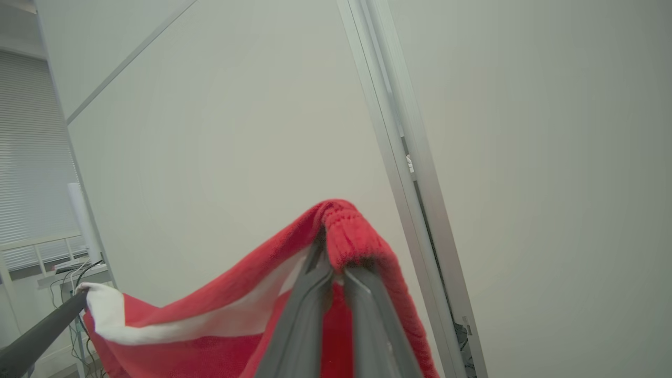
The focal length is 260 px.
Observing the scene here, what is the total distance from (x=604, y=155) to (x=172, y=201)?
84.5 cm

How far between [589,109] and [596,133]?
31 millimetres

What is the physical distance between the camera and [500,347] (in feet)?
1.338

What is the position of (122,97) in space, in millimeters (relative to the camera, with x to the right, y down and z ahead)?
(-556, -294, 662)

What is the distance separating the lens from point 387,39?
0.427m

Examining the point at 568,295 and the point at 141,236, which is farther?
the point at 141,236

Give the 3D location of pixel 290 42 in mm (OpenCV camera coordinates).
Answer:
(-90, -333, 512)

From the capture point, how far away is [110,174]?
2.316 feet

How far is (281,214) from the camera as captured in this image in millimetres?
571

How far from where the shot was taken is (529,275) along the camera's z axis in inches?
14.89

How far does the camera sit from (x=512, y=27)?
35.1 centimetres

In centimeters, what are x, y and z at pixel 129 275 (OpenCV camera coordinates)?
(-63.1, 20.0, 78.5)

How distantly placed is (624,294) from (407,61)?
1.496 feet

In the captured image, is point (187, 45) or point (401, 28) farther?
point (187, 45)

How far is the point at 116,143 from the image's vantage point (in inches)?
26.90

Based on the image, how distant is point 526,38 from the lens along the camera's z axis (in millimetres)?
345

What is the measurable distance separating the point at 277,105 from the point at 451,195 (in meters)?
0.386

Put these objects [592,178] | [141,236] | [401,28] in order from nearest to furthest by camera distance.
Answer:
[592,178]
[401,28]
[141,236]

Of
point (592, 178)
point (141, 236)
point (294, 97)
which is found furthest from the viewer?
point (141, 236)

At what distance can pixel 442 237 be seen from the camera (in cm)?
42.8

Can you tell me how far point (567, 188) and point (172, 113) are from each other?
2.592ft

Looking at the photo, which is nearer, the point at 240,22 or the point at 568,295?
the point at 568,295

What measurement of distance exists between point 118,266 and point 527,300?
1.035 meters
